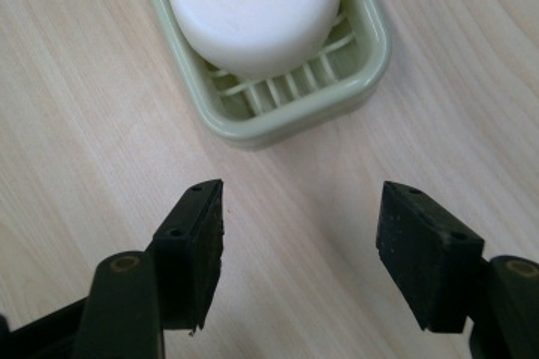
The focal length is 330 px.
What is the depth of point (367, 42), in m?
0.13
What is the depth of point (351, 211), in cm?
16.2
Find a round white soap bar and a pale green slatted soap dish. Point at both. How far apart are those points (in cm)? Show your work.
Round white soap bar: at (255, 30), depth ≈ 11.4 cm
Pale green slatted soap dish: at (304, 105), depth ≈ 13.2 cm
Offset in the image plane ≈ 2.9 cm
Depth offset = 13.2 − 11.4 = 1.8 cm
Straight-line distance = √(offset in the image plane² + depth offset²) = √(2.9² + 1.8²) = 3.4 cm
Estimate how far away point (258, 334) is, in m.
0.17
